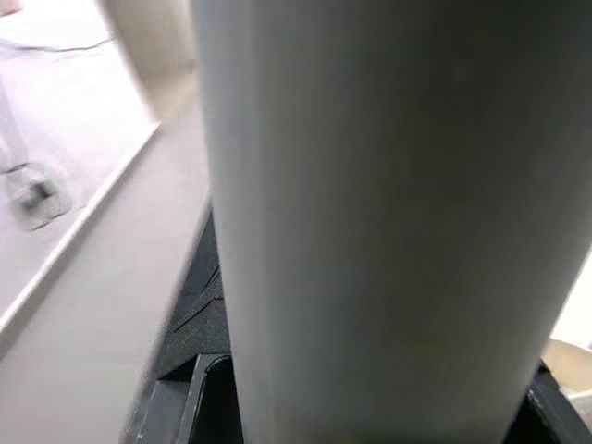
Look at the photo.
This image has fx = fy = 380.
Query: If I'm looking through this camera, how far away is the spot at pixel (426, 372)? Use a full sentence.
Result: The spot at pixel (426, 372) is at a depth of 5.4 centimeters.
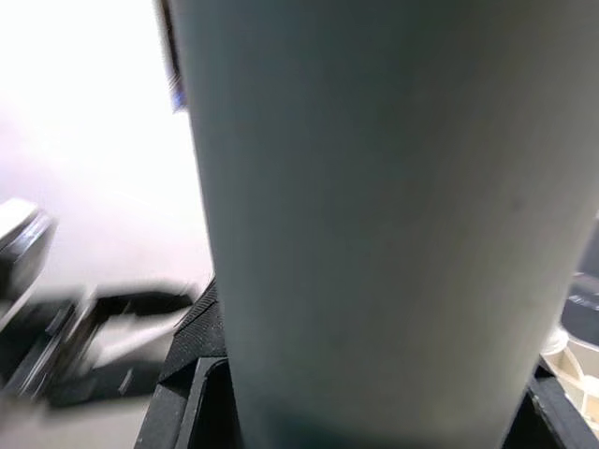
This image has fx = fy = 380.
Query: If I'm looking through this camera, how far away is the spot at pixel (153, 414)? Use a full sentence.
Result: The spot at pixel (153, 414) is at a depth of 6.3 centimeters.
